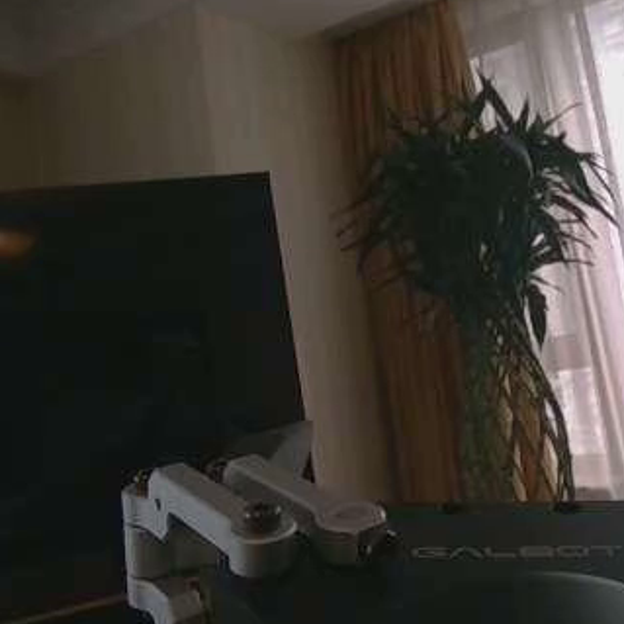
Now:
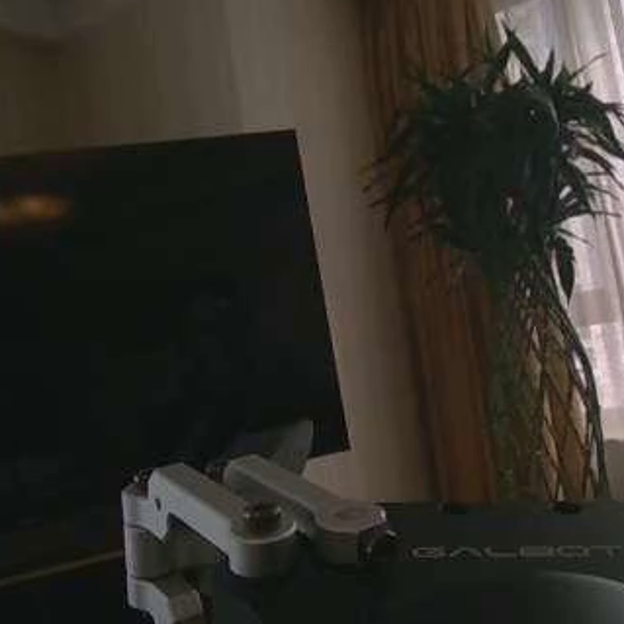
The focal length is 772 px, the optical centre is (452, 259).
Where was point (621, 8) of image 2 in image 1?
[593, 59]
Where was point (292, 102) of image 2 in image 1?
[266, 145]
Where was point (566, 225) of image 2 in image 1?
[538, 273]
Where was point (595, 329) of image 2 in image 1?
[565, 375]
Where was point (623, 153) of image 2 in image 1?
[595, 201]
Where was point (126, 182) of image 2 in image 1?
[94, 223]
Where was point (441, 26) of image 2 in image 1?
[416, 71]
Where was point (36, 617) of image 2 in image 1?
out of view
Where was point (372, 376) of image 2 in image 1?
[341, 421]
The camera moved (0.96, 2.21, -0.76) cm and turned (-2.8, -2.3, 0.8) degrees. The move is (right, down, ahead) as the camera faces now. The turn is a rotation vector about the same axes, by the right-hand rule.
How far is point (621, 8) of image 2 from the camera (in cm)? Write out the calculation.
In image 1: (593, 59)
Lens distortion: small
Corrected for the turn = (593, 59) rotated by (2.8, 2.3, -0.8) degrees = (624, 14)
Disparity in y = 14 − 8 = 6 px, too small to triangulate
Depth ≈ 258.4 cm
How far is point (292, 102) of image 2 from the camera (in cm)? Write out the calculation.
In image 1: (266, 145)
Lens distortion: small
Corrected for the turn = (266, 145) rotated by (2.8, 2.3, -0.8) degrees = (295, 110)
Disparity in y = 110 − 102 = 8 px, too small to triangulate
Depth ≈ 251.4 cm
